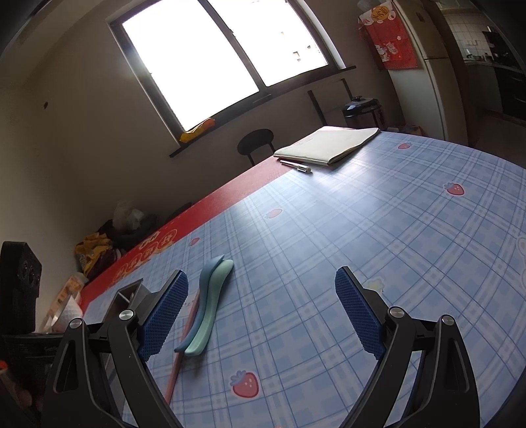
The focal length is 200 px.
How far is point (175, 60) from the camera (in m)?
1.046
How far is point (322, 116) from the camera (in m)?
1.299
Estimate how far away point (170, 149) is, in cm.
117.4
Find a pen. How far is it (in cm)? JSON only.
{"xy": [298, 167], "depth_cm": 41.7}
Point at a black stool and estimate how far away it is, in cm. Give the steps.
Position in the image: (260, 137)
Edges: (243, 155), (273, 134)
Span in the image = sqrt((273 - 243)**2 + (155 - 134)**2) = 37 px
Physical span ~ 22.9 cm
Depth = focal length * physical span / span in the image = 200 * 22.9 / 37 = 123.8 cm
